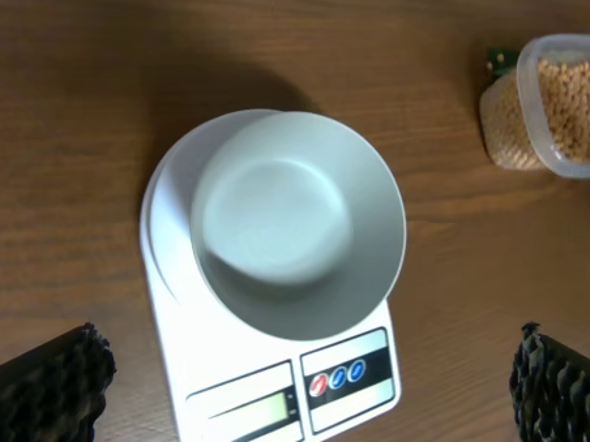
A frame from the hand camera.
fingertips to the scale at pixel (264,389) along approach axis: 11 centimeters
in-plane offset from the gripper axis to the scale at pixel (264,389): left: 3 centimeters, down: 14 centimeters
